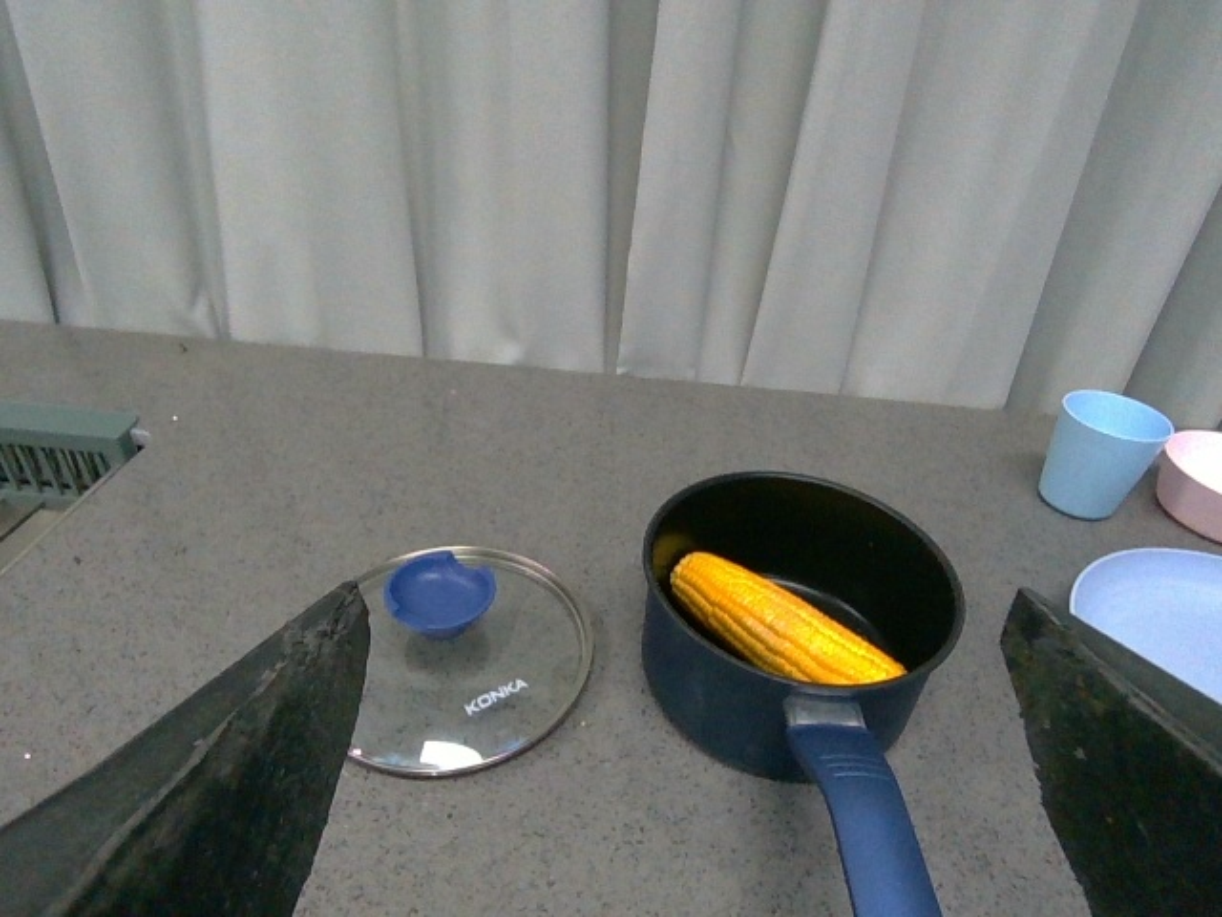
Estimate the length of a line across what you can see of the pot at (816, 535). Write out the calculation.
Real size ~ 13.6 cm
Edge pixels: (648, 680), (915, 701)
Apparent size = sqrt((915 - 648)**2 + (701 - 680)**2) = 268 px
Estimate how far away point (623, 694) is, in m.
0.43
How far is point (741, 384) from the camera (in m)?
0.76
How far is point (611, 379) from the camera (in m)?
0.75
